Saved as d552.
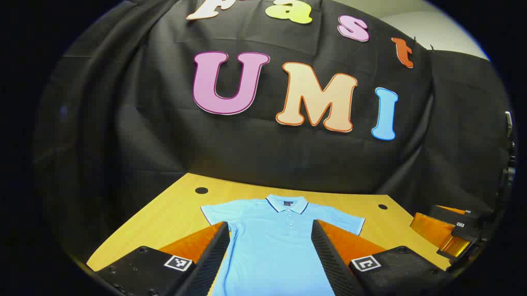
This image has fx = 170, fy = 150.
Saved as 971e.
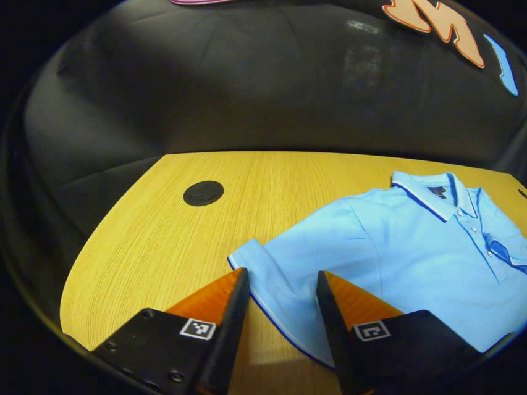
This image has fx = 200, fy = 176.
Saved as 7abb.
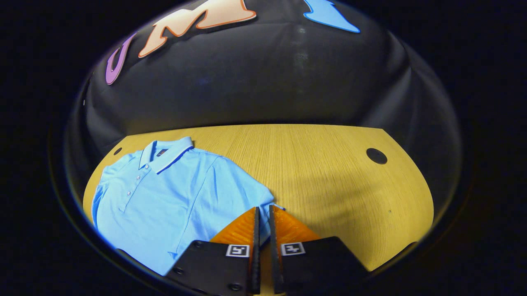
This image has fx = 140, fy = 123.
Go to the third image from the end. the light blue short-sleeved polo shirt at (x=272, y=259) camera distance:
30.4 cm
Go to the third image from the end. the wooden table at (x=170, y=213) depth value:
41.2 cm
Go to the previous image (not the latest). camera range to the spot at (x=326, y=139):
30.2 cm
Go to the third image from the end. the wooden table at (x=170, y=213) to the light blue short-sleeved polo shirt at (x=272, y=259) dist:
33.7 cm
